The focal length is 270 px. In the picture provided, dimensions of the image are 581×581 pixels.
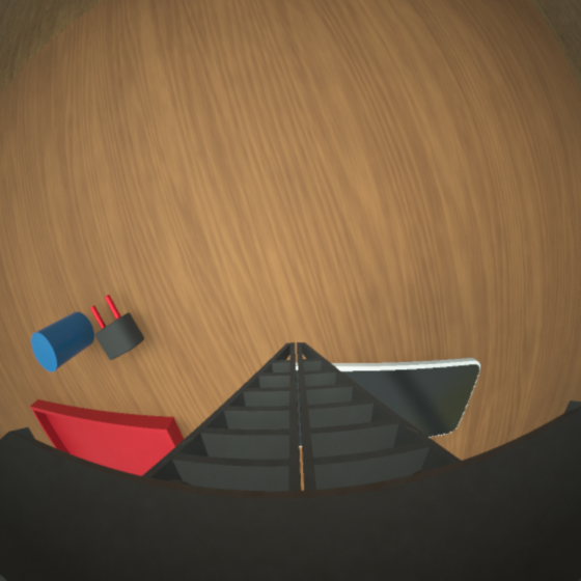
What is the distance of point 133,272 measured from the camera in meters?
0.161

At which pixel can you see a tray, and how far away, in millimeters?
[107,440], 203 millimeters

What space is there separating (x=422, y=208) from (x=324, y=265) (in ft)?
0.243

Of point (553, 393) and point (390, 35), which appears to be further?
point (553, 393)

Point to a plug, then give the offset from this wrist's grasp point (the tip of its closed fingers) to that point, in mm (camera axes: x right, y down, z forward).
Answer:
(117,332), offset (-118, 2, 32)

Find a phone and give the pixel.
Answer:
[417,390]

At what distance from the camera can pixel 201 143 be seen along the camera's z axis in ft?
0.462

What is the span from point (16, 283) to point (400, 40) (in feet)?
1.292

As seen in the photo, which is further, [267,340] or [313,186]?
[267,340]

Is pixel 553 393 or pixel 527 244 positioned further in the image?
pixel 553 393

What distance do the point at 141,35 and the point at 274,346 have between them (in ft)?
0.862

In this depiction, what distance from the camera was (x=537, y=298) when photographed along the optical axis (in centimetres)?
16.2

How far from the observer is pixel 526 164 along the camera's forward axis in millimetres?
135

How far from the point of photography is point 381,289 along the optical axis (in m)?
0.162

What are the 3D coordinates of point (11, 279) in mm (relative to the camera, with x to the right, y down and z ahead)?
(-283, -11, 164)

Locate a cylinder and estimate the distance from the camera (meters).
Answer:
(62, 340), 0.137 meters

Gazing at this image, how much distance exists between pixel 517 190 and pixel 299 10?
8.19 inches

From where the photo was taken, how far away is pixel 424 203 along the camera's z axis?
0.148 meters

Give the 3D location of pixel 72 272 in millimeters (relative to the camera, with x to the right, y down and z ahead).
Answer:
(-173, -14, 162)

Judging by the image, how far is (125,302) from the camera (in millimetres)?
167

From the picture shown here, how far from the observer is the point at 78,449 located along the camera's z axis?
0.214m
